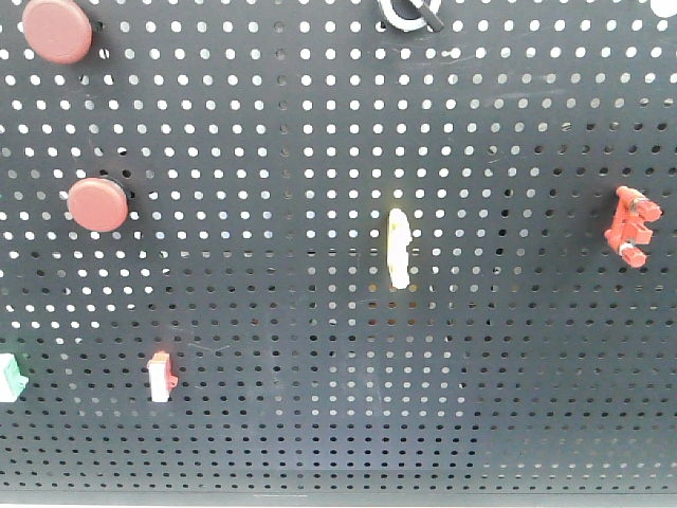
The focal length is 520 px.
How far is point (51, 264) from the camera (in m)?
0.39
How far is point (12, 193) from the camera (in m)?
0.37
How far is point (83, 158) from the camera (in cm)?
36.1
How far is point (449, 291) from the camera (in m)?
0.41
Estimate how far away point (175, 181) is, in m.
0.36
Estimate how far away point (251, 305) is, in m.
0.41
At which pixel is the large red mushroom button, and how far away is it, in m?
(59, 31), 0.302 m
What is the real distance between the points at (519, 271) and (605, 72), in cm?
15.0
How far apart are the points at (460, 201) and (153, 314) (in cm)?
25.5
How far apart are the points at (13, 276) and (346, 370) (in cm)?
27.3
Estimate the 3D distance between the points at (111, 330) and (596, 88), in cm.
40.3
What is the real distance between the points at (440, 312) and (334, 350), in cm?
9.3
